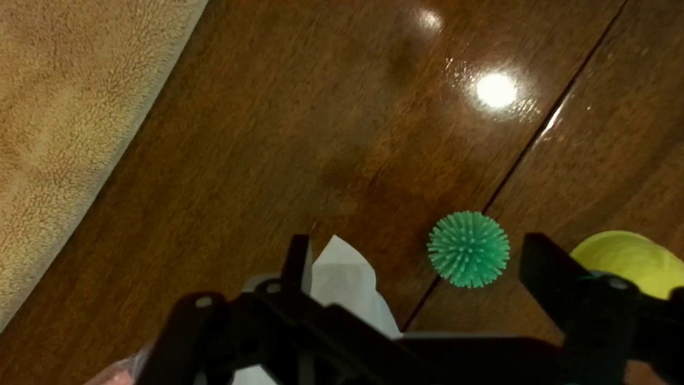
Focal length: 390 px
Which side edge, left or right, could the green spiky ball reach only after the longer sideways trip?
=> Left
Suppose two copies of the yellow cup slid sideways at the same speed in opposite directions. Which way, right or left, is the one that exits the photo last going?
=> Left
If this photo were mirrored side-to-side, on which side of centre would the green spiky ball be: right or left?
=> Left
